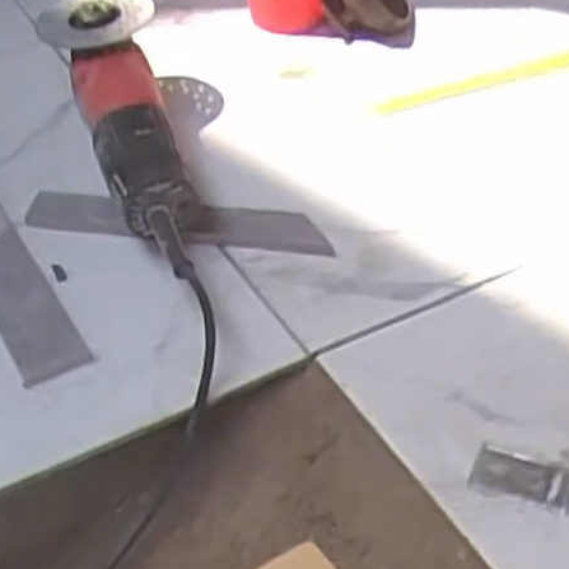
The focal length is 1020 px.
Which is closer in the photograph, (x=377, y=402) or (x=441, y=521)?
(x=441, y=521)

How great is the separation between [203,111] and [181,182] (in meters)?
0.215

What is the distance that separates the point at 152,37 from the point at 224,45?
2.71 inches

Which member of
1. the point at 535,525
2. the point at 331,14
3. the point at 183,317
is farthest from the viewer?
the point at 331,14

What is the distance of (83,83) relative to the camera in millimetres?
812

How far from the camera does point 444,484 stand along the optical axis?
1.921 feet

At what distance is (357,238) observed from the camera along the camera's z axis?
29.66 inches

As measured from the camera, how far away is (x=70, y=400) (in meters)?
0.644

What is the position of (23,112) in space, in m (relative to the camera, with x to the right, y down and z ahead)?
(-0.230, -0.151, 0.896)

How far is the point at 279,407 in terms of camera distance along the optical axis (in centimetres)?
65.9

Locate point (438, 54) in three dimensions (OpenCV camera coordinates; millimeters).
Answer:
(143, -214, 970)

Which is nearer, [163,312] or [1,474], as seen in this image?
[1,474]

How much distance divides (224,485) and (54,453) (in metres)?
0.112

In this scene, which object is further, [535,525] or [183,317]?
[183,317]

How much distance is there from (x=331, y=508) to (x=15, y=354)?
0.232 meters

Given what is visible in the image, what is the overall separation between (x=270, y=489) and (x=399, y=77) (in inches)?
17.70

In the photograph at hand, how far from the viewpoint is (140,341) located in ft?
2.233

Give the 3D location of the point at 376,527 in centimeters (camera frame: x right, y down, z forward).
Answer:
(5.4, 14.2, 59.1)

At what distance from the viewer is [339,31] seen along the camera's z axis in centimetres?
97.1

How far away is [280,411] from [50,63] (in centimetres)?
46.3

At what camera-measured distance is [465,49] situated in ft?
3.192

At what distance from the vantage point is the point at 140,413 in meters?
0.641

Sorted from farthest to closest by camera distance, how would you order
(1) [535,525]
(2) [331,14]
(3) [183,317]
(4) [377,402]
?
1. (2) [331,14]
2. (3) [183,317]
3. (4) [377,402]
4. (1) [535,525]
